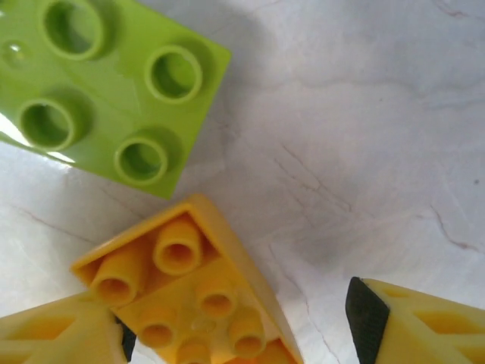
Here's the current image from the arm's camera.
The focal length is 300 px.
How far are you from the upturned yellow brick @ <189, 303>? Measure from the fingertips.
It's 2.7 centimeters.
Sideways distance, fingertips to the green brick @ <106, 83>?
I'd say 2.4 centimeters left.
In the wrist camera's image, what's the vertical gap between the green brick @ <106, 83> and the gripper's pointing direction?
Shift 6.5 centimeters up to line up.
